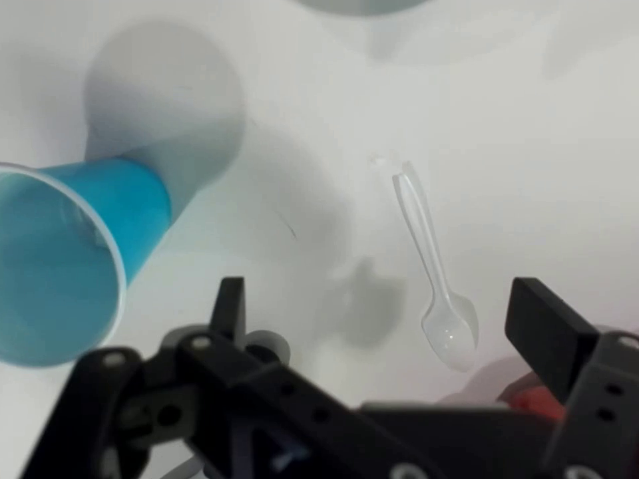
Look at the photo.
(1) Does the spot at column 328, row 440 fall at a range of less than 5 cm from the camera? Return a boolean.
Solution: false
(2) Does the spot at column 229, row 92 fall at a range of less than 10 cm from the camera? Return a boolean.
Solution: false
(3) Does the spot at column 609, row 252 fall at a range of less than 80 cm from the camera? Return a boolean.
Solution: true
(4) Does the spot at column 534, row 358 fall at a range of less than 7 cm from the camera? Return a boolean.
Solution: false
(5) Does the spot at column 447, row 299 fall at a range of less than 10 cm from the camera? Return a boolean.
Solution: false
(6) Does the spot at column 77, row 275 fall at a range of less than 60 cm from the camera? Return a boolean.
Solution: true
